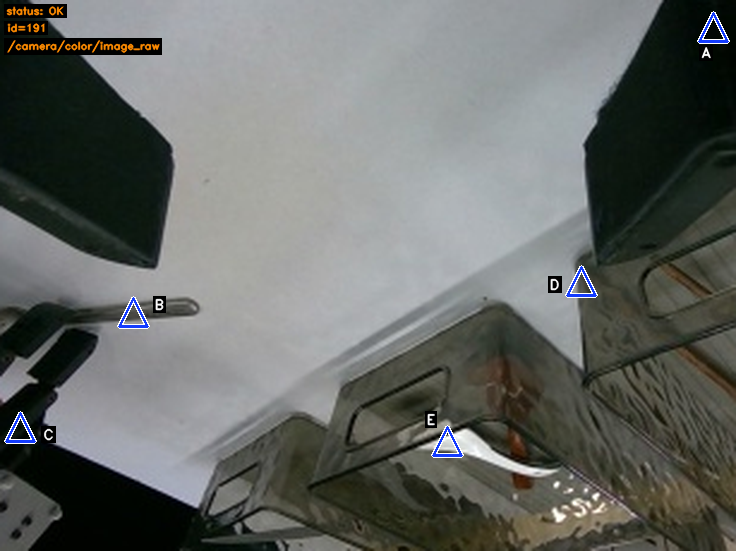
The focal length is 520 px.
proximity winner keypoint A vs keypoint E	keypoint A
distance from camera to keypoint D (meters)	0.243
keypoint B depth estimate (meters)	0.359
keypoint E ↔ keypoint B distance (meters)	0.234
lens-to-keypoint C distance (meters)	0.346
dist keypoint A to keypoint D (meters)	0.198
